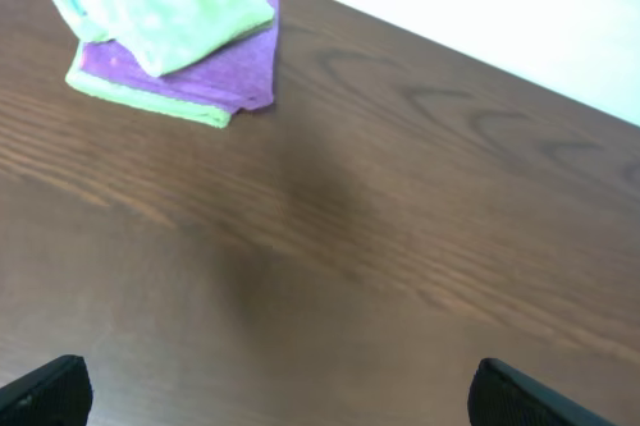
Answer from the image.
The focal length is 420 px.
<question>How far to the side of the end effector does the cloth at column 172, row 31 lie in cm?</question>
<answer>8.4 cm left or so.</answer>
<question>From the hand camera, give the cloth at column 172, row 31's vertical offset from the gripper centerline. In cm, please.</question>
<answer>Should be 7.0 cm up.</answer>
